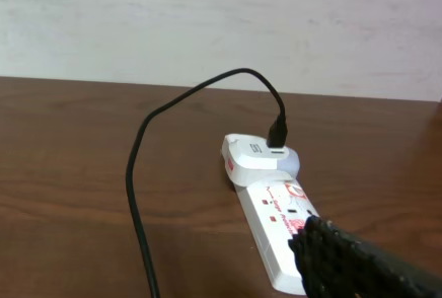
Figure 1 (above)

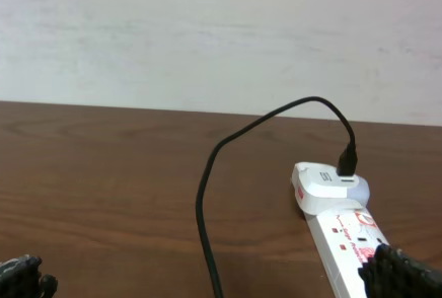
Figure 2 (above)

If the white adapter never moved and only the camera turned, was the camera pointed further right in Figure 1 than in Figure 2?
yes
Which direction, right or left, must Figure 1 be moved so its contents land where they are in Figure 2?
right
